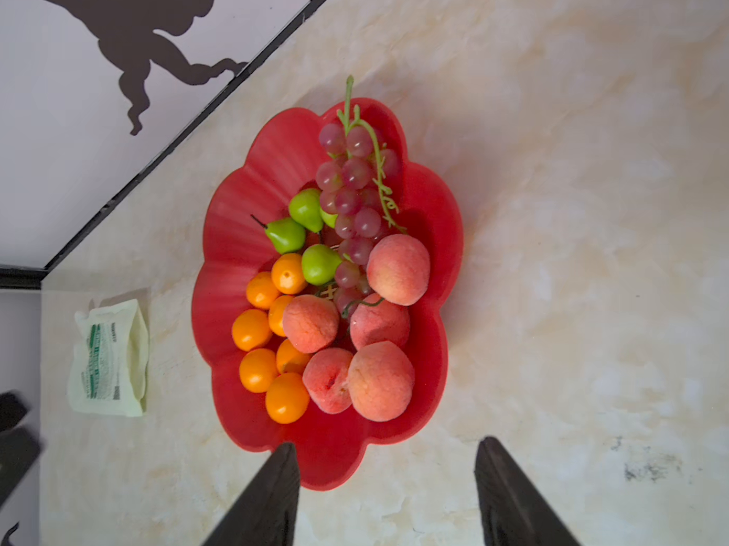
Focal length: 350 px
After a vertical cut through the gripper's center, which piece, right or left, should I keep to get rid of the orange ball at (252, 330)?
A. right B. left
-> A.
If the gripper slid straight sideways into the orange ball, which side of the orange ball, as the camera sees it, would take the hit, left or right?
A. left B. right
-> B.
